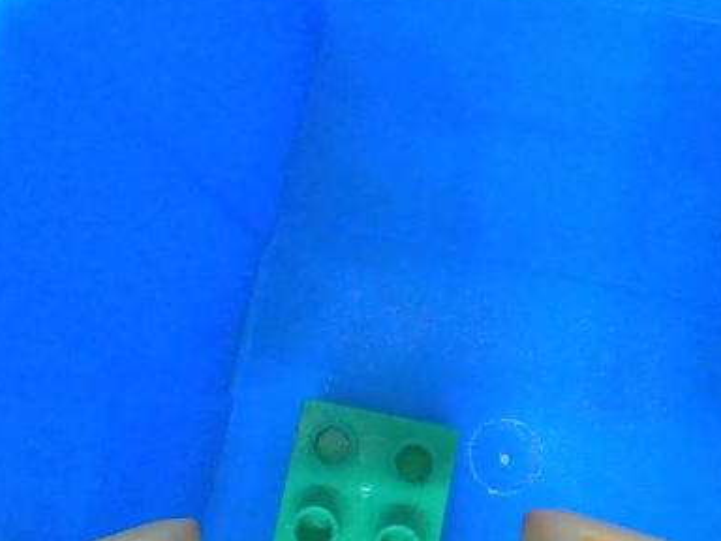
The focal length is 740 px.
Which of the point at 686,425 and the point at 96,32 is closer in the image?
the point at 96,32

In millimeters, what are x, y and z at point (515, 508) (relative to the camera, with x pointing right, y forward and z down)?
(34, 161, 52)

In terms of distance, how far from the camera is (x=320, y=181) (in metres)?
0.177

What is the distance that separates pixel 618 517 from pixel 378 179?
9.3cm

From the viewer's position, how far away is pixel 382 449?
0.511 ft

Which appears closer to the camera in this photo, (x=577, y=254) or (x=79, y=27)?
(x=79, y=27)

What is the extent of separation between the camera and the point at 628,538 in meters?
0.081

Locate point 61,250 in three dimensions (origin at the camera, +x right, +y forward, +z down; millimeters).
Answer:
(-37, 89, -2)

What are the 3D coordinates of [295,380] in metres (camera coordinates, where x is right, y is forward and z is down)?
(-0.015, 0.169, 0.025)

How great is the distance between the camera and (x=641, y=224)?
170 millimetres

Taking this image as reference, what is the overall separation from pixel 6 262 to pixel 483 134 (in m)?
0.122

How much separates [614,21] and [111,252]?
13.7 centimetres

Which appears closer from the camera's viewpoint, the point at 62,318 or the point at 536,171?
the point at 62,318

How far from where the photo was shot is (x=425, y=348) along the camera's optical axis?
0.169 meters

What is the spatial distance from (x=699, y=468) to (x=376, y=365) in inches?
2.92

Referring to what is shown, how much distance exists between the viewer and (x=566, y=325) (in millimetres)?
167

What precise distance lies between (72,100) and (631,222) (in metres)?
0.128

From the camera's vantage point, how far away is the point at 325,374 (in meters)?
0.169

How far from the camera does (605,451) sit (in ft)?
0.531

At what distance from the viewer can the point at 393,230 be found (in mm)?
174

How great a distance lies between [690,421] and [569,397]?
0.026 meters
